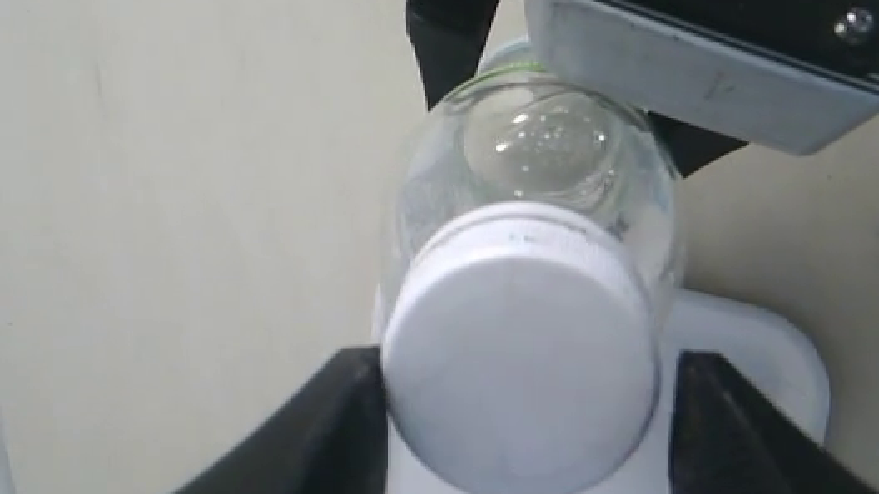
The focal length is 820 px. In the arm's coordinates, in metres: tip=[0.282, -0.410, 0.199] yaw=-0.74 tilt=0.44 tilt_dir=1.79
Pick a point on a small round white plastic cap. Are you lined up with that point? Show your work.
Small round white plastic cap: pixel (520, 358)
Spot straight below the gripper: (541, 411)
Error right in the picture ≈ 0.001 m
Error up in the picture ≈ 0.011 m
Picture right, in the arm's axes = (cos(yaw), sin(yaw)) = (cos(-0.74), sin(-0.74)) = (0.738, -0.674)
Picture up, in the arm's axes = (-sin(yaw), cos(yaw)) = (0.674, 0.738)
Move = error right × picture right + error up × picture up = 0.001 × (0.738, -0.674) + 0.011 × (0.674, 0.738) = (0.008, 0.007) m
Target = tip + move = (0.282, -0.410) + (0.008, 0.007) = (0.290, -0.403) m
Length of the move = √(0.008² + 0.007²) = 0.011 m
Lined up (within 0.02 m)? 0.011 < 0.02, so yes
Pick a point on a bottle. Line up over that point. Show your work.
Bottle: pixel (535, 270)
Spot straight below the gripper: (541, 411)
Error right in the picture ≈ 0.003 m
Error up in the picture ≈ 0.023 m
Picture right, in the arm's axes = (cos(yaw), sin(yaw)) = (cos(-0.74), sin(-0.74)) = (0.738, -0.674)
Picture up, in the arm's axes = (-sin(yaw), cos(yaw)) = (0.674, 0.738)
Move = error right × picture right + error up × picture up = 0.003 × (0.738, -0.674) + 0.023 × (0.674, 0.738) = (0.018, 0.015) m
Target = tip + move = (0.282, -0.410) + (0.018, 0.015) = (0.300, -0.395) m
Length of the move = √(0.018² + 0.015²) = 0.023 m
Lined up before moving (within 0.02 m)? 0.023 ≥ 0.02, so no
